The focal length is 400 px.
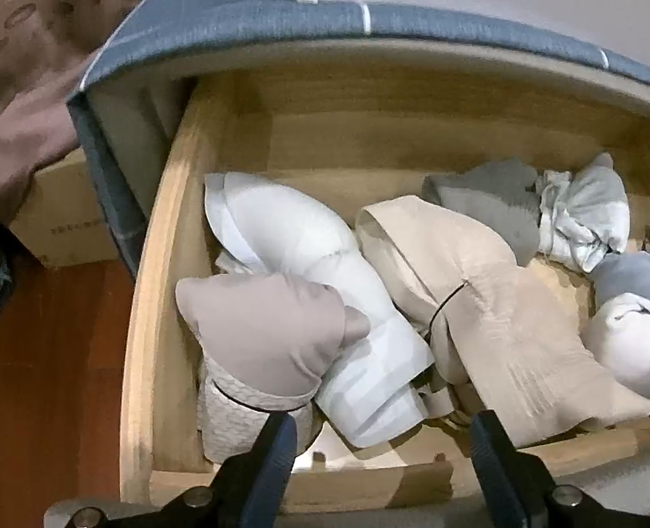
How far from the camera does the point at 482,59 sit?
15.3cm

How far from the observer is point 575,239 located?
0.234 metres

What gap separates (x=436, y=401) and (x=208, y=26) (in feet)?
0.651

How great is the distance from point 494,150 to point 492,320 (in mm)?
207

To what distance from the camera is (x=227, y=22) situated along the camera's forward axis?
0.145 meters

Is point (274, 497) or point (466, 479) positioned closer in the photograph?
point (274, 497)

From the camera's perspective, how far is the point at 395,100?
310 millimetres

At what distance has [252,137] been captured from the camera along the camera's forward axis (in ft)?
1.017

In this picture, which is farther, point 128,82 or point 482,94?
point 482,94

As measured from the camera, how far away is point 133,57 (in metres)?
0.142

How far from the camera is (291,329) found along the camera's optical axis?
0.139 metres

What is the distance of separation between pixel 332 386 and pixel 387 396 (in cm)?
2.4

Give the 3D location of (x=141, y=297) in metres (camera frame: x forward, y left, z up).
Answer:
(0.160, 0.080, -0.012)

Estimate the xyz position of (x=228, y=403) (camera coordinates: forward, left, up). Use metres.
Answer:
(0.148, 0.039, -0.054)

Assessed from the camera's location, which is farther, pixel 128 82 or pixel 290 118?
pixel 290 118

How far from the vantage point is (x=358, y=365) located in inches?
6.40

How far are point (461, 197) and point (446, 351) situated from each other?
107mm

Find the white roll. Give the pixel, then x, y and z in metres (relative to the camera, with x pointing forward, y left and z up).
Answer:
(369,378), at (0.160, -0.018, -0.047)
